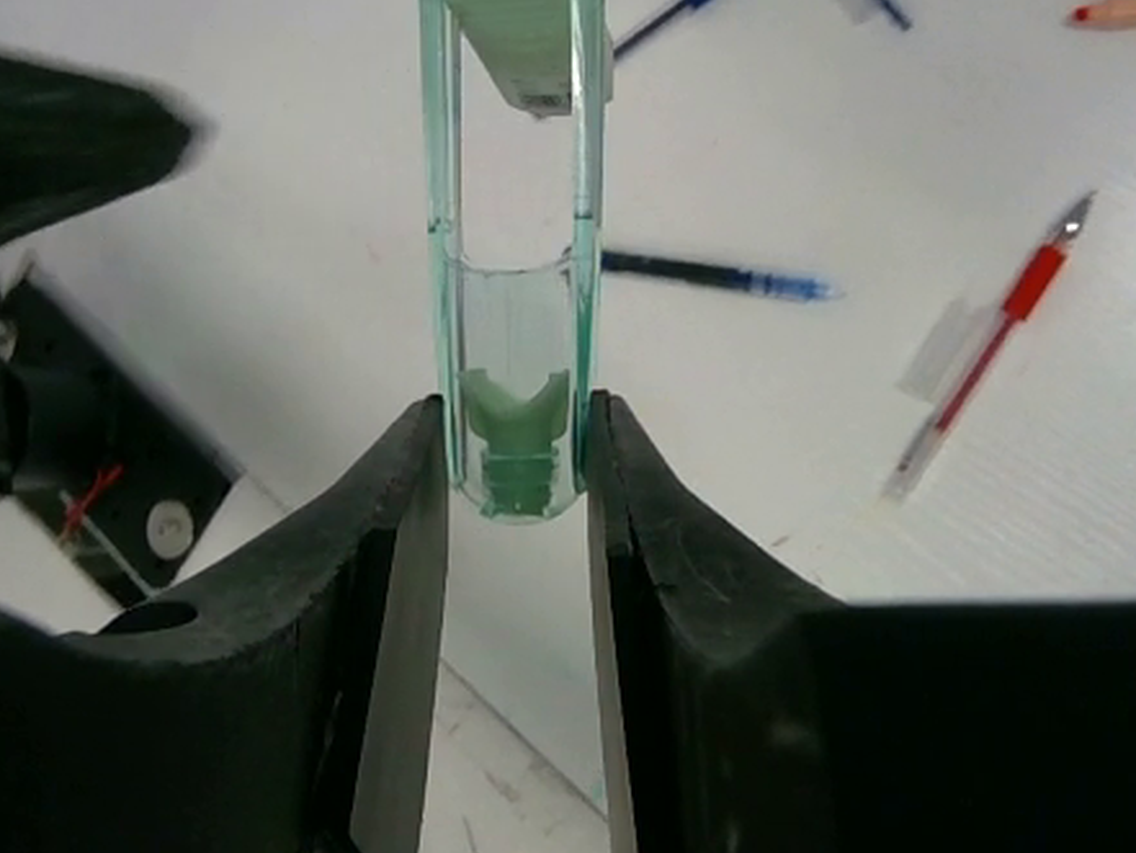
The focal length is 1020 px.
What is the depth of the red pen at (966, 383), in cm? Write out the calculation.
Actual span ~ 13.5 cm
Endpoints: (893, 498), (1090, 193)
Span in pixels = sqrt((1090 - 893)**2 + (498 - 193)**2) = 363 px
Distance = focal length * actual span / span in pixels = 1020 * 13.5 / 363 = 37.9 cm
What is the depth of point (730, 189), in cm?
43.0
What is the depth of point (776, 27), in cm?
43.1
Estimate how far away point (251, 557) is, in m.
0.088
